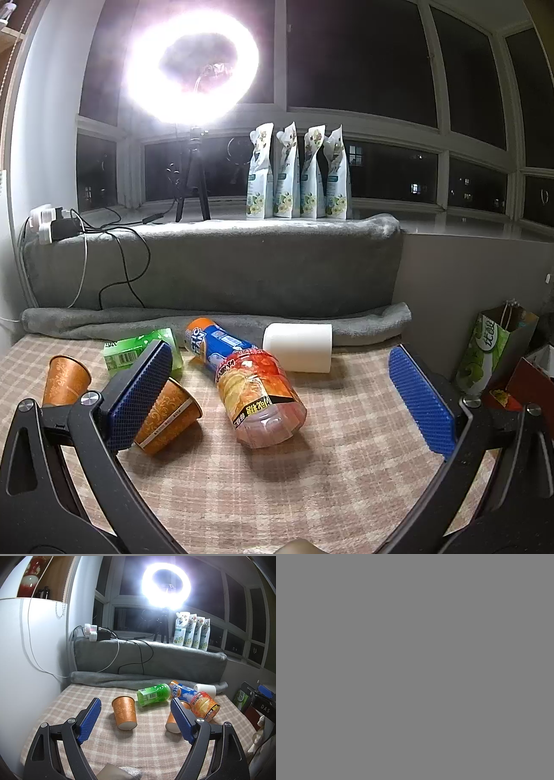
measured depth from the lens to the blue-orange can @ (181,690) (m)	0.383
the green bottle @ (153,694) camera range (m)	0.356
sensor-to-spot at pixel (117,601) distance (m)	0.993
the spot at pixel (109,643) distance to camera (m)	0.442
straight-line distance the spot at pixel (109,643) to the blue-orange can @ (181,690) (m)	0.355
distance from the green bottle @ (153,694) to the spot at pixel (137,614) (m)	1.048
